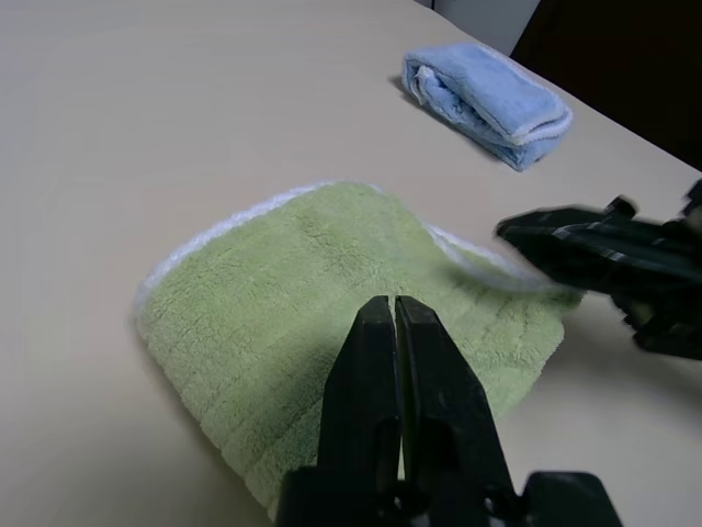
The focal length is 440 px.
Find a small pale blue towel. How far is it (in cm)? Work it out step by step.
Pixel: (466, 82)
Edge pixels: (418, 49), (556, 145)
Size in pixels = √((556 − 418)² + (145 − 49)²) = 168 px
Physical size ≈ 16.5 cm
Distance from the camera = focal length × physical size ÷ size in pixels = 440 × 16.5 ÷ 168 = 43.2 cm
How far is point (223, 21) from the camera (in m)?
0.437
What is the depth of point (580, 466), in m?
0.215
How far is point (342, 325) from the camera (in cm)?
15.8
